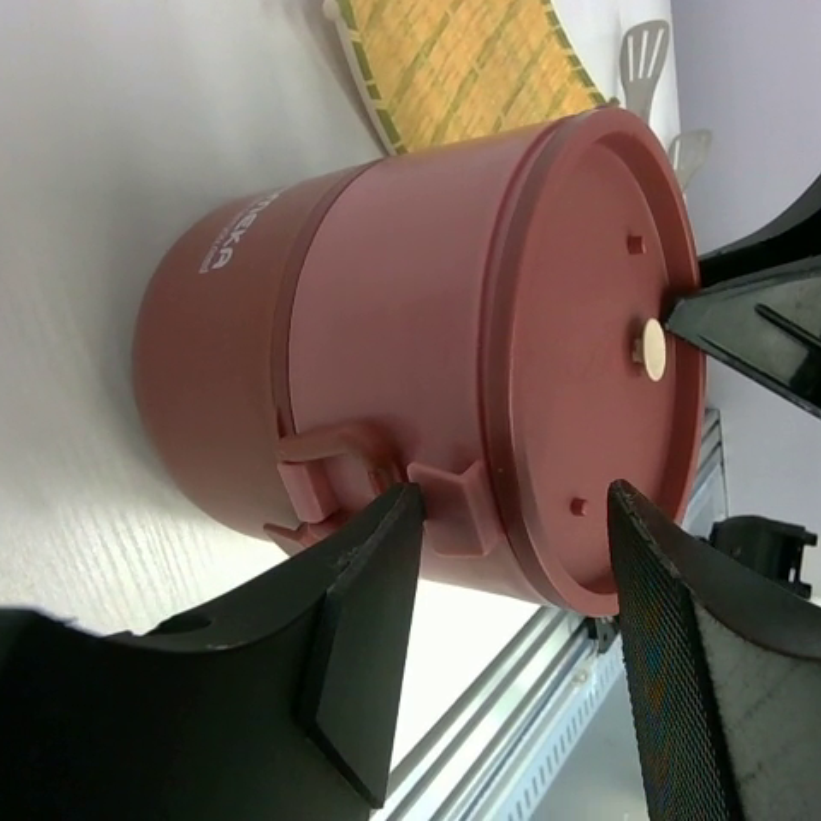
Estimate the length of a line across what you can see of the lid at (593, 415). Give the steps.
Actual size: about 13.1 cm
Edge pixels: (593, 112), (593, 611)
Apparent size = 611 - 112 = 499 px
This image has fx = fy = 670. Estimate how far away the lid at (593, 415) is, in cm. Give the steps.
Depth = focal length * actual size / apparent size = 670 * 13.1 / 499 = 17.6 cm
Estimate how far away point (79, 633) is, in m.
0.041
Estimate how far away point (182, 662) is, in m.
0.047
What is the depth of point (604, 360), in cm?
20.1
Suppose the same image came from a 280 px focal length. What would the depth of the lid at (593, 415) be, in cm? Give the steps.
Depth = focal length * actual size / apparent size = 280 * 13.1 / 499 = 7.4 cm
